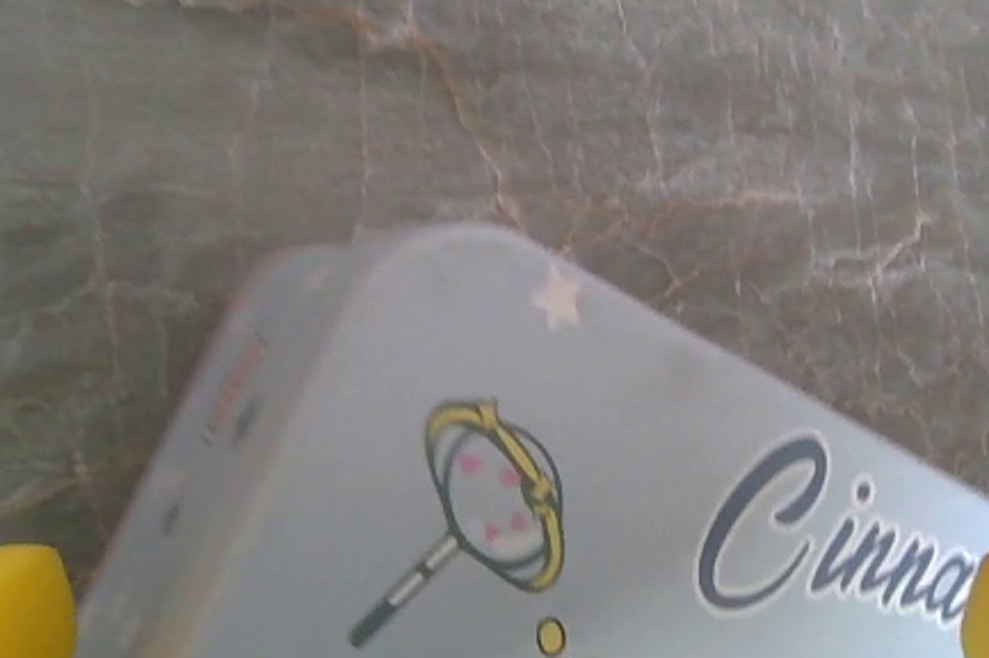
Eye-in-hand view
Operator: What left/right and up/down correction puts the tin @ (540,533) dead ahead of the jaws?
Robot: 0.2 centimetres to the right / 0.7 centimetres up
